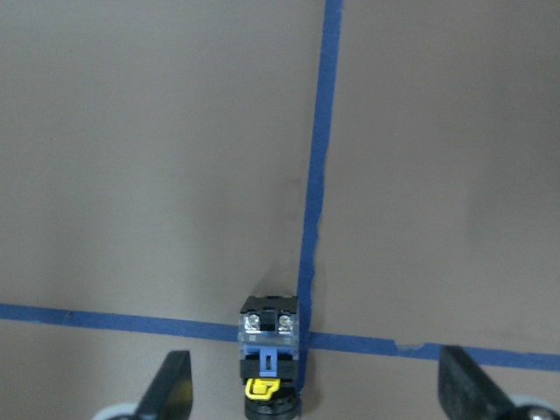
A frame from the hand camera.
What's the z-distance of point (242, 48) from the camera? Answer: 0.229 meters
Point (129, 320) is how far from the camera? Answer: 0.241 meters
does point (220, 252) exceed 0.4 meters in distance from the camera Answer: no
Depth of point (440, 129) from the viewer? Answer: 0.225 meters
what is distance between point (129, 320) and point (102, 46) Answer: 0.160 meters
